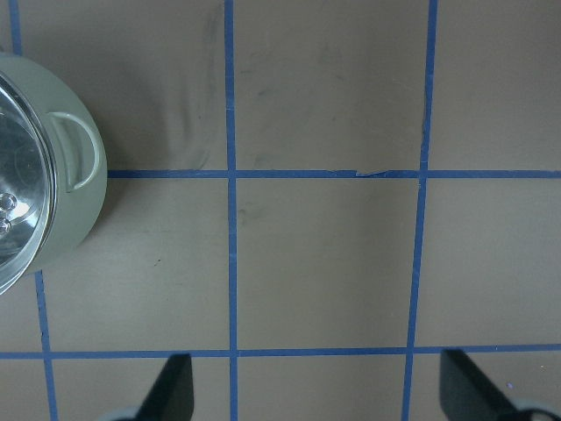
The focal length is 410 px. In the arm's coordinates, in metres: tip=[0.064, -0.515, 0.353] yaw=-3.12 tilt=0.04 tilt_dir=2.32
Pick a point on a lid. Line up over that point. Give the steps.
Lid: pixel (24, 155)
Spot straight below the gripper: (284, 222)
Offset right in the picture ≈ -0.283 m
Offset up in the picture ≈ 0.087 m
Picture right, in the arm's axes = (cos(yaw), sin(yaw)) = (cos(-3.12), sin(-3.12)) = (-1.000, -0.022)
Picture up, in the arm's axes = (-sin(yaw), cos(yaw)) = (0.022, -1.000)
Move = offset right × picture right + offset up × picture up = -0.283 × (-1.000, -0.022) + 0.087 × (0.022, -1.000) = (0.285, -0.081) m
New position = tip + move = (0.064, -0.515) + (0.285, -0.081) = (0.349, -0.596) m
Distance to move = √(0.285² + (-0.081)²) = 0.296 m
Lined up before moving (within 0.02 m)? 0.296 ≥ 0.02, so no
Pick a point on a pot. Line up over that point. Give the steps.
Pot: pixel (53, 164)
Spot straight below the gripper: (284, 222)
Offset right in the picture ≈ -0.203 m
Offset up in the picture ≈ 0.077 m
Picture right, in the arm's axes = (cos(yaw), sin(yaw)) = (cos(-3.12), sin(-3.12)) = (-1.000, -0.022)
Picture up, in the arm's axes = (-sin(yaw), cos(yaw)) = (0.022, -1.000)
Move = offset right × picture right + offset up × picture up = -0.203 × (-1.000, -0.022) + 0.077 × (0.022, -1.000) = (0.205, -0.073) m
New position = tip + move = (0.064, -0.515) + (0.205, -0.073) = (0.269, -0.588) m
Distance to move = √(0.205² + (-0.073)²) = 0.218 m
Lined up before moving (within 0.02 m)? 0.218 ≥ 0.02, so no
